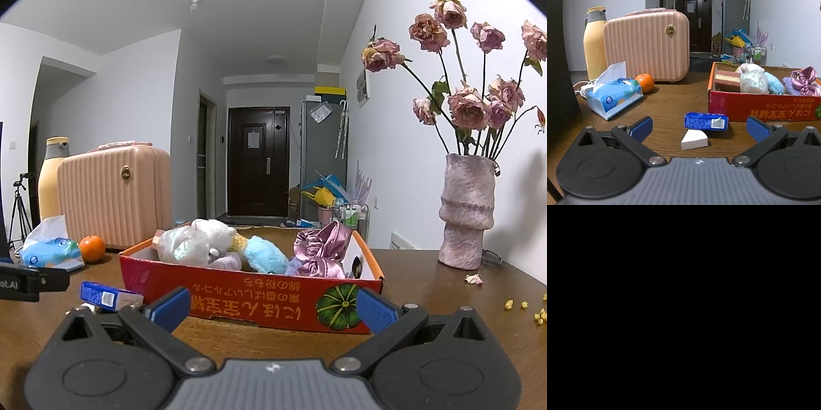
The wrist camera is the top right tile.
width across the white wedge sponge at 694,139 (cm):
4.3
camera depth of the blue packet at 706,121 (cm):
24.7
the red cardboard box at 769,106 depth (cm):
27.6
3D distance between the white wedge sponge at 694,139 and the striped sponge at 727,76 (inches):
6.8
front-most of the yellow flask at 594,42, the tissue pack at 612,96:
tissue pack
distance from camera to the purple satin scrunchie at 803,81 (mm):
323
